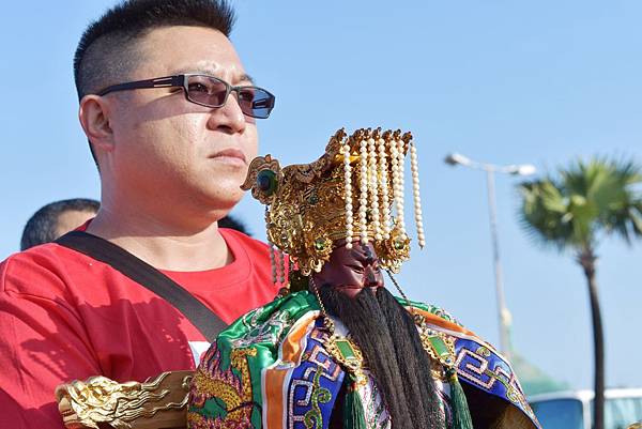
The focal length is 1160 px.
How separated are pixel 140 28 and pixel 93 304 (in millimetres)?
1035

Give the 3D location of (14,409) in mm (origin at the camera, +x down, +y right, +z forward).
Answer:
(547, -860, 3270)

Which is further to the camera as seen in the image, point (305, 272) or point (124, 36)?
point (124, 36)

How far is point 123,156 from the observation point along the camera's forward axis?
386 centimetres

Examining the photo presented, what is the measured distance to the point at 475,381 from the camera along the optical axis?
2.90 metres

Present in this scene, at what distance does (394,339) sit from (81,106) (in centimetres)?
169

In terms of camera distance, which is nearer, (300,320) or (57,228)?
(300,320)

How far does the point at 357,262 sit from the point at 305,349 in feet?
0.91

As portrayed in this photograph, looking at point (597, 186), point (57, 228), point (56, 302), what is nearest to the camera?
point (56, 302)

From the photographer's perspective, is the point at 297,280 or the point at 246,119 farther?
the point at 246,119

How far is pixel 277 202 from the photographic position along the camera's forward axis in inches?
120

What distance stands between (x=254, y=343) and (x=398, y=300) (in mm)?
414

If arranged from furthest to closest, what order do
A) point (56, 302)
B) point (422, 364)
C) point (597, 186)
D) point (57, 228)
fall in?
point (597, 186), point (57, 228), point (56, 302), point (422, 364)

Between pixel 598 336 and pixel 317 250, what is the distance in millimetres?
13593

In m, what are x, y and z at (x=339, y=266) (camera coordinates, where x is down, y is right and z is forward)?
(0.13, 0.05, 2.94)

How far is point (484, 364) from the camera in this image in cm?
293

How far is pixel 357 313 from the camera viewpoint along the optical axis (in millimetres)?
2855

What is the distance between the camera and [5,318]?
3396mm

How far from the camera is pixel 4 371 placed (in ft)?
10.9

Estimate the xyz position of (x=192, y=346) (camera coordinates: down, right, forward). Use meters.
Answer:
(0.40, -0.39, 3.51)

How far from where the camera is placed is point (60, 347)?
336 centimetres

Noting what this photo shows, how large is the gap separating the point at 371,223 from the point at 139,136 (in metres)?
1.18

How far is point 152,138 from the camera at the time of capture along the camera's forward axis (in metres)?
3.78
